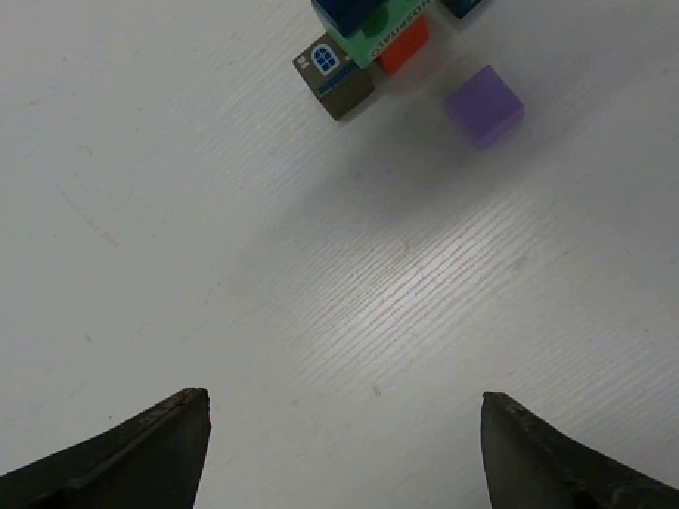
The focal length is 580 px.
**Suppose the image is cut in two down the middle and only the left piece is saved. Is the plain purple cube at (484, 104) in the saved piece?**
No

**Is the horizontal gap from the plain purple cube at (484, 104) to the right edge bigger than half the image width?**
No

